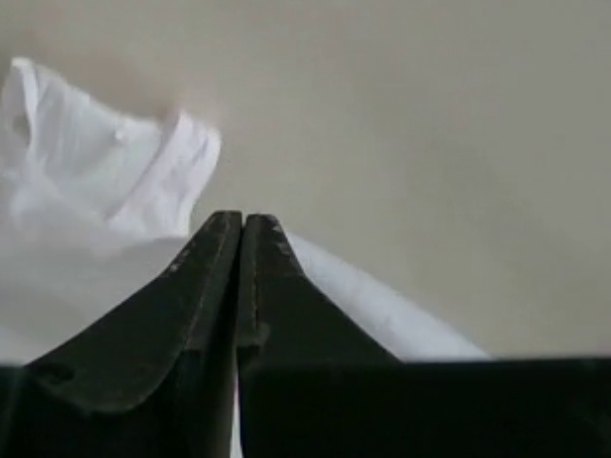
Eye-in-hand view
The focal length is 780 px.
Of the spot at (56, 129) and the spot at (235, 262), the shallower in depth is the spot at (235, 262).
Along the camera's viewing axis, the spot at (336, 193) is 29.5 inches out.
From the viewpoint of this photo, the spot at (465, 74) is 25.1 inches away.
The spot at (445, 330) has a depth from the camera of 37.6 inches.
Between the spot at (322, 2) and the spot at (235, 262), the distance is 19.3 inches.
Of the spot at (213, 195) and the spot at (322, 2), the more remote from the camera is the spot at (213, 195).
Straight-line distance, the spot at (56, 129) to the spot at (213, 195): 6.4 inches.
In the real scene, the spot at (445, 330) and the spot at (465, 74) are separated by 15.9 inches, point to point.
